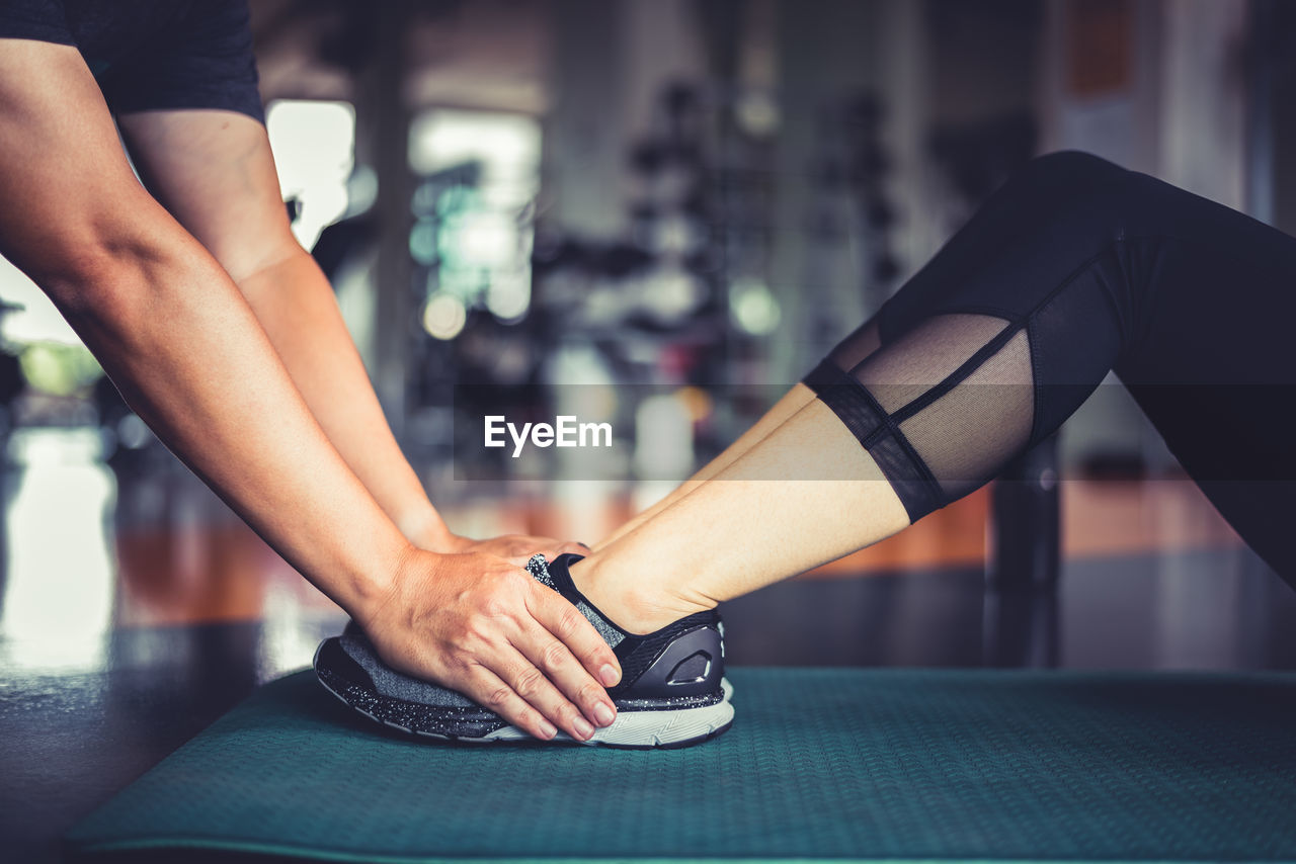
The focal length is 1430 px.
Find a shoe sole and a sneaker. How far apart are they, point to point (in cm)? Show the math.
Shoe sole: at (608, 736), depth ≈ 90.4 cm
Sneaker: at (642, 698), depth ≈ 90.0 cm
Gap across the image ≈ 3.3 cm
Depth gap = 90.4 - 90.0 = 0.4 cm
Distance = √(gap across the image² + depth gap²) = √(3.3² + 0.4²) = 3.3 cm
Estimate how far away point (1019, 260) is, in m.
0.878
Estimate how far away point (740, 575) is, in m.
0.881
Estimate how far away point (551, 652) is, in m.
0.870
